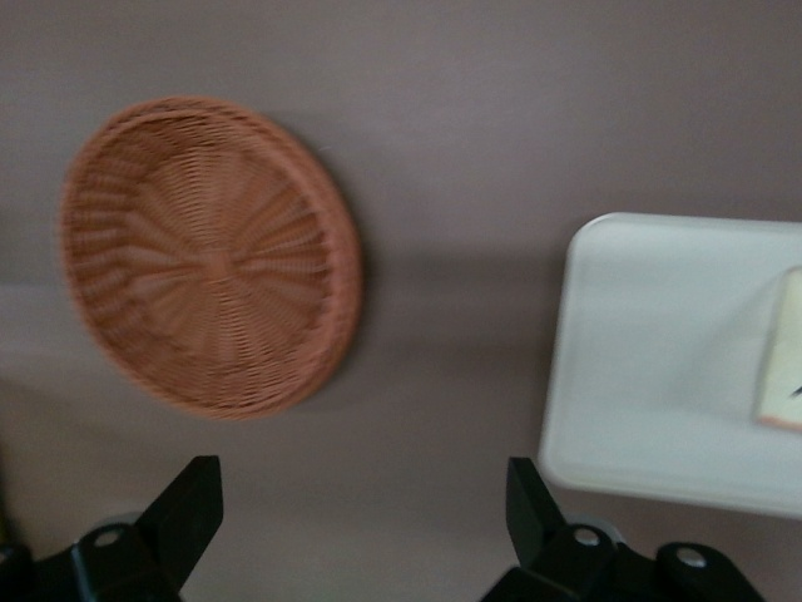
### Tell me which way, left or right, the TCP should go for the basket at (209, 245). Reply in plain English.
To bring the tool in line with the basket at (209, 245), nudge it left.

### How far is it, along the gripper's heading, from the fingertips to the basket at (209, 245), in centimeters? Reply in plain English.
The basket at (209, 245) lies ahead of the gripper tips, along the gripper axis, by 32.9 centimeters.

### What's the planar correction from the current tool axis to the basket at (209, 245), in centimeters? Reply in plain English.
To center the basket at (209, 245) on the tool axis, the gripper moves 17.7 centimeters left and 6.0 centimeters up.

